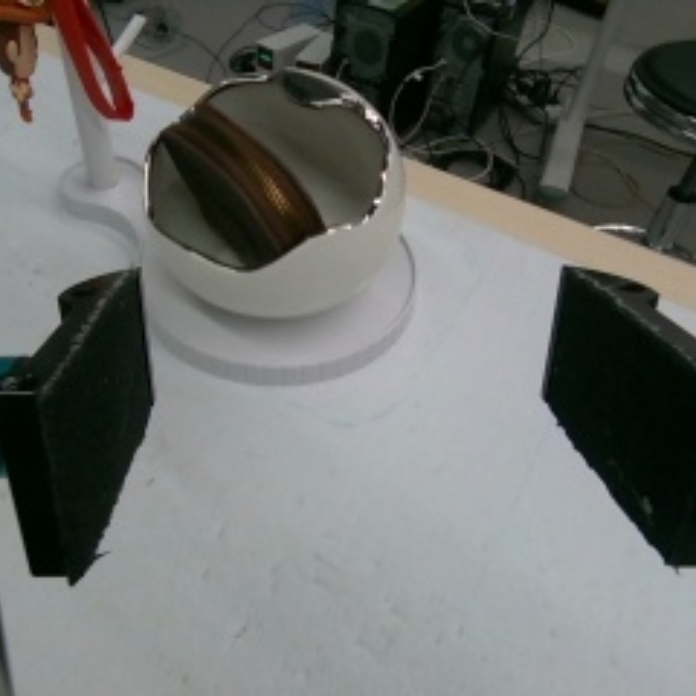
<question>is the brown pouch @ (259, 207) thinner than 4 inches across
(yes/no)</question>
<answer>yes</answer>
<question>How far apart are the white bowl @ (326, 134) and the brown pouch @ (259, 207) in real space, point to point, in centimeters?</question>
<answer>around 6.7 centimeters</answer>
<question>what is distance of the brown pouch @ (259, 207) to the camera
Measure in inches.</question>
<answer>around 11.0 inches</answer>
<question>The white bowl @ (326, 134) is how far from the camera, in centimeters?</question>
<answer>around 31.8 centimeters</answer>
